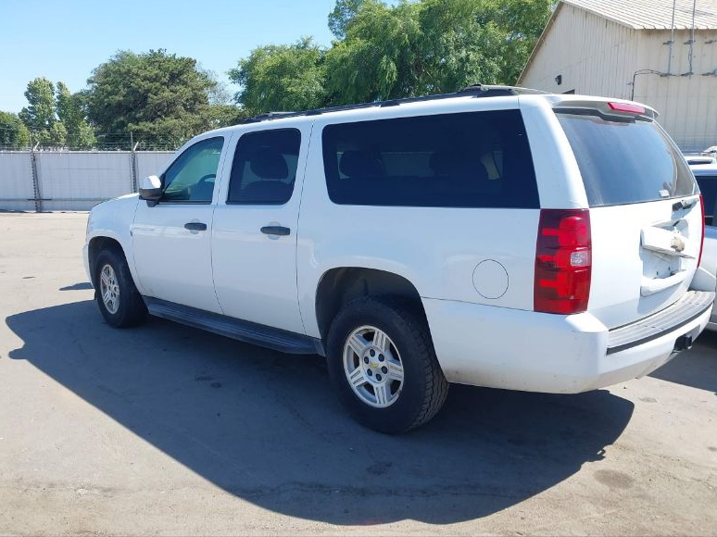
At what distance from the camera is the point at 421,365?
11.9 ft

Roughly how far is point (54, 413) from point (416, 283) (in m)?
2.79

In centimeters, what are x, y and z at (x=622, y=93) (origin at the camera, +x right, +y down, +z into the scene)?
(721, -479, 1676)

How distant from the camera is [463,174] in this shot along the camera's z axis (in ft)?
11.5

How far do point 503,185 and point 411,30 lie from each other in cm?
2755

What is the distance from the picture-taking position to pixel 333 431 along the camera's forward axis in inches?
160

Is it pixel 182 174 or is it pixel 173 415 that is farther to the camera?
pixel 182 174

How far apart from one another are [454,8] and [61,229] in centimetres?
2088

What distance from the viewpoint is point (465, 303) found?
11.1 ft

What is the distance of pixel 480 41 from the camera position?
29625mm

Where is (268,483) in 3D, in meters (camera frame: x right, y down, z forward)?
(-0.50, 1.20, 3.42)

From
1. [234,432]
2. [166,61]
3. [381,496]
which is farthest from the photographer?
[166,61]

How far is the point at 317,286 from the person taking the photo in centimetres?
417

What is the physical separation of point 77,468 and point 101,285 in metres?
3.32

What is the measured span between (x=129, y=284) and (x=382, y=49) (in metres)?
25.0

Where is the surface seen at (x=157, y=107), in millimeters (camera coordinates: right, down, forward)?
(-18750, -14963, 56709)

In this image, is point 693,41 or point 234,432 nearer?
point 234,432

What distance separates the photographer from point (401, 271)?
3623 millimetres

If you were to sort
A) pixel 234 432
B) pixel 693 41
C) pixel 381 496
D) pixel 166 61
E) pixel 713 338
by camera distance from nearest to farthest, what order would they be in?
pixel 381 496 < pixel 234 432 < pixel 713 338 < pixel 693 41 < pixel 166 61

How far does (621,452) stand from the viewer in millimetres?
3780

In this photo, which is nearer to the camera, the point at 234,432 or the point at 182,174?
the point at 234,432

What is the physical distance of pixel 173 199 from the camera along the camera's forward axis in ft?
18.4

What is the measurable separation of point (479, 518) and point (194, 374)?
287 cm
